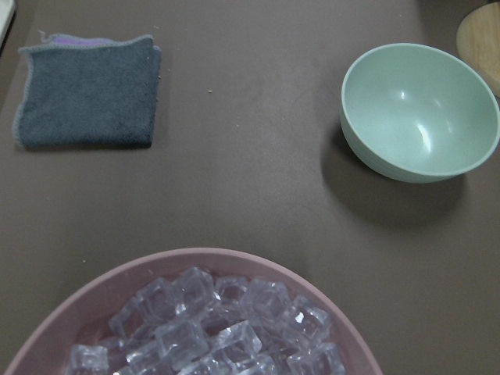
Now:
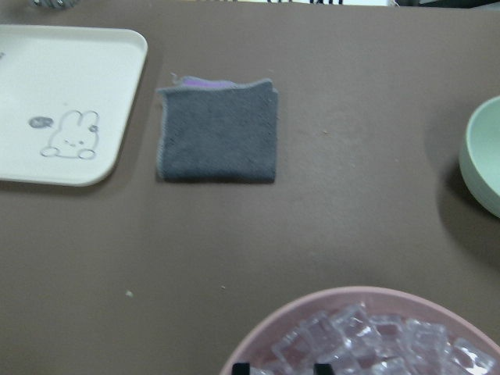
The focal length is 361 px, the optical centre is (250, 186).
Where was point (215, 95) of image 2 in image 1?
[88, 54]
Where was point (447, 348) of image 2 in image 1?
[287, 306]
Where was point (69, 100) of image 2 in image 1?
out of view
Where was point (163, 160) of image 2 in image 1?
[20, 127]
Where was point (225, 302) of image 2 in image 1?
[84, 278]
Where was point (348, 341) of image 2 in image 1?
[188, 307]
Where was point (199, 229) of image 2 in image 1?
[61, 200]
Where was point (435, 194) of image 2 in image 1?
[320, 153]
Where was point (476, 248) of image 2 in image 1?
[357, 205]
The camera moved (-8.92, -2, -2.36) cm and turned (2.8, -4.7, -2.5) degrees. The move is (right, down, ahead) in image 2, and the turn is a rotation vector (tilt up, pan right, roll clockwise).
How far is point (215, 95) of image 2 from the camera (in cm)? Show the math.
In image 1: (88, 54)
Lens distortion: small
Without the rotation = (88, 54) rotated by (-2.8, 4.7, 2.5) degrees = (130, 72)
Shift in x = 130 - 215 = -85 px
Pixels from centre = 130 - 250 = -120 px
Depth = (focal length * move right - pixels from centre * move ahead) / shift = (361 * (-8.92) - (-120) * (-2.36)) / (-85) = (-3220.12 - 283.2) / (-85) = -3503.32 / (-85) = 41.2 cm
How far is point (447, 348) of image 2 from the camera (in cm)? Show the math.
In image 1: (287, 306)
Lens distortion: small
Without the rotation = (287, 306) rotated by (-2.8, 4.7, 2.5) degrees = (312, 330)
Shift in x = 312 - 447 = -135 px
Pixels from centre = 312 - 250 = 62 px
Depth = (focal length * move right - pixels from centre * move ahead) / shift = (361 * (-8.92) - 62 * (-2.36)) / (-135) = (-3220.12 - (-146.32)) / (-135) = -3073.8 / (-135) = 22.8 cm
